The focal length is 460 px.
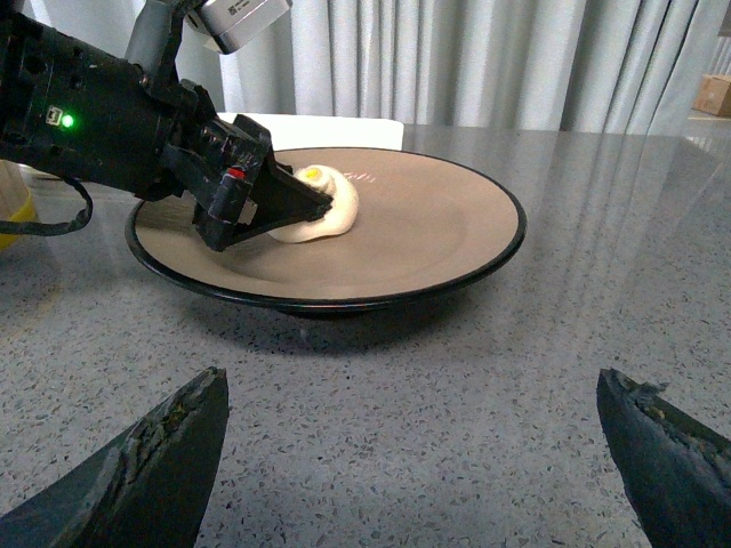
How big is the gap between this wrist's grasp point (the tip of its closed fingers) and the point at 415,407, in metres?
0.101

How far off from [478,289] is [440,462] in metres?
0.131

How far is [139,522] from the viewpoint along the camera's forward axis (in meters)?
0.071

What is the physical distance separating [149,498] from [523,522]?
0.415 feet

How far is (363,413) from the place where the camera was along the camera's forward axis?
19.1 centimetres

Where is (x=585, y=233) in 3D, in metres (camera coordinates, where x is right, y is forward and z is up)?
(0.173, 0.357, 0.036)

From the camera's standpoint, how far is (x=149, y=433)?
7.6 centimetres

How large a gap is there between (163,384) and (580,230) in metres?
0.318

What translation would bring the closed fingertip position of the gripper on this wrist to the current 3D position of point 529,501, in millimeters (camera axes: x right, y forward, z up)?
(49, 57, -55)

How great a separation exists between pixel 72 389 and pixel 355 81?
0.580m

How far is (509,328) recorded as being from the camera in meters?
0.245

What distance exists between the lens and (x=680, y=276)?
0.982ft

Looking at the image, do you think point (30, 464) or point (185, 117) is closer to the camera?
point (30, 464)

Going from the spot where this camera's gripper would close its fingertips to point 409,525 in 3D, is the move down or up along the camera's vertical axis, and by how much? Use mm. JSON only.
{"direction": "down", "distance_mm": 59}

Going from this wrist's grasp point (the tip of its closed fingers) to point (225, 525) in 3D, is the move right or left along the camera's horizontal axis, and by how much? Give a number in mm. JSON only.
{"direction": "left", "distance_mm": 54}

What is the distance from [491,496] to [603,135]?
0.638 meters

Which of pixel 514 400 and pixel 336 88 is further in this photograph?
pixel 336 88

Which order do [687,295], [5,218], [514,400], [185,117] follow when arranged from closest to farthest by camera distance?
1. [514,400]
2. [185,117]
3. [687,295]
4. [5,218]

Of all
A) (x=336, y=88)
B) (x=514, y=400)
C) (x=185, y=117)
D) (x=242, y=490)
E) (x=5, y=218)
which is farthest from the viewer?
(x=336, y=88)

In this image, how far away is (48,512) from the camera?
6.1cm

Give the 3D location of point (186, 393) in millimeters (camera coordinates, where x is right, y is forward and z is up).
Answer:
(-34, 87, -22)

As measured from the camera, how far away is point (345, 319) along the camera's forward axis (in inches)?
9.79

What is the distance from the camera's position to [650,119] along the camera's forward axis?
2.143 feet

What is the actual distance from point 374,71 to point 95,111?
0.520m

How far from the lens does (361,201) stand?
1.099 ft

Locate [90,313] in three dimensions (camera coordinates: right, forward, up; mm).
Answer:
(-154, 252, -19)

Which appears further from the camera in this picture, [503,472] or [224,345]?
[224,345]
